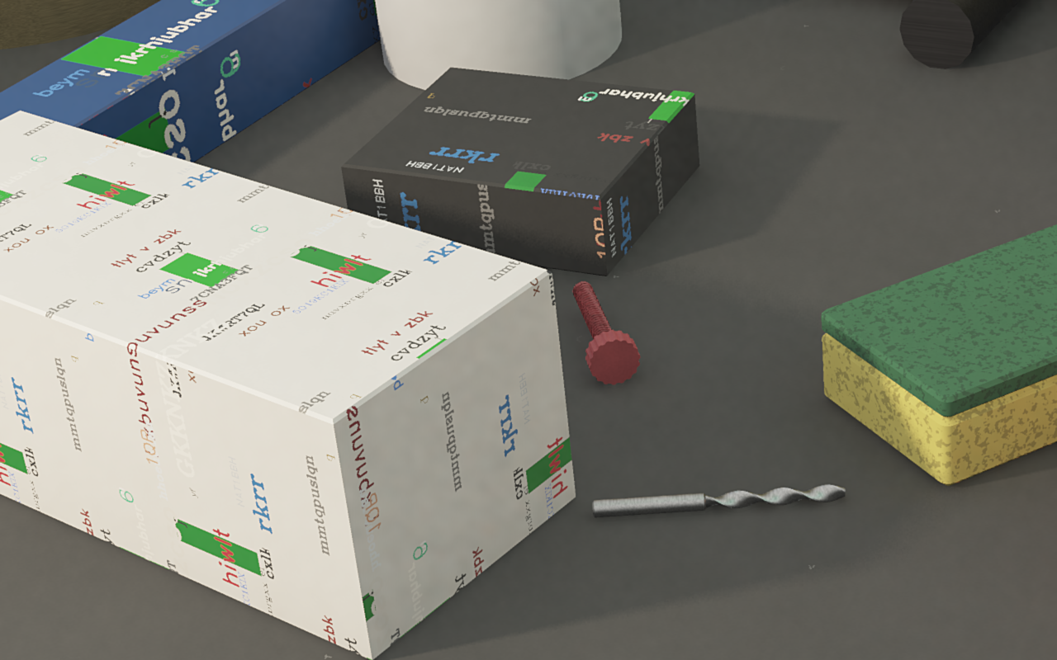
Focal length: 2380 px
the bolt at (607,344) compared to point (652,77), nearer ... The bolt at (607,344)
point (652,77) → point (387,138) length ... 12.6 cm
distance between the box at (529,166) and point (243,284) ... 15.6 cm
